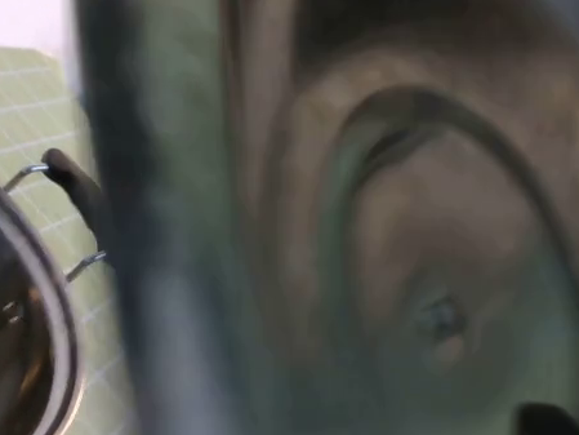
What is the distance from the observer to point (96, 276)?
27.82 inches

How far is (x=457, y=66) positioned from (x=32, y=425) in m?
0.286

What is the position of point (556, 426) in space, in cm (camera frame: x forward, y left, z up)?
(9.8, -3.4, -2.7)

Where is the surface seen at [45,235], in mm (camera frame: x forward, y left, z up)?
(697, 213, -16)

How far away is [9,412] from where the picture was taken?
1.245ft

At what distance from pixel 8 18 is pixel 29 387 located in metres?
0.531

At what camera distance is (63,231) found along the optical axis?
72.2 cm

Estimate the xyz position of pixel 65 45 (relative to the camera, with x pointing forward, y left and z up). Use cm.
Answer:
(96.1, 26.6, 20.3)

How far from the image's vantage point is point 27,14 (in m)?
0.846

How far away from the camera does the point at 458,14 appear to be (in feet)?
0.479

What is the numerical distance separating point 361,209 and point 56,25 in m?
0.837

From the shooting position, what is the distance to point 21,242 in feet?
1.458

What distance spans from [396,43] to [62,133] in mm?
741

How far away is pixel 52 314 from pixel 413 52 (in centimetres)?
32.5

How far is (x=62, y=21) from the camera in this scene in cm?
92.5

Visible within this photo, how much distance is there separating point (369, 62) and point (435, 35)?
0.014m

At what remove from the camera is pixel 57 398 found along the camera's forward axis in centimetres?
38.1

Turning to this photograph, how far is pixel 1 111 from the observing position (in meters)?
0.784
